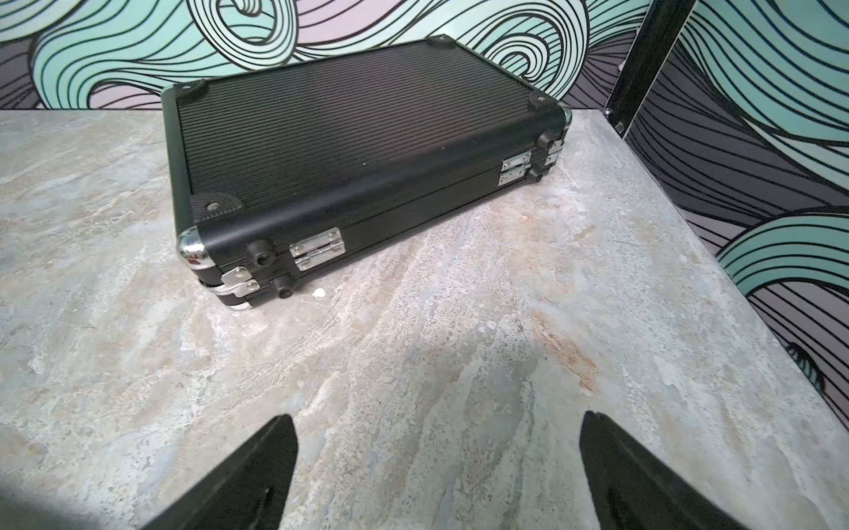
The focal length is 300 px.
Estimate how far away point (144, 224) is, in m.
0.234
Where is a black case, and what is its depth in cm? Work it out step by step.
Position in the image: (349, 138)
Endpoints: (173, 203), (568, 127)
Size in the image = √((568 − 173)² + (203 − 127)²) = 402 px
Real size ≈ 30.7 cm
Distance = focal length × real size / size in the image = 300 × 30.7 / 402 = 22.9 cm
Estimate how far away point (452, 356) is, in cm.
18.6
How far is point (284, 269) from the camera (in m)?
0.199
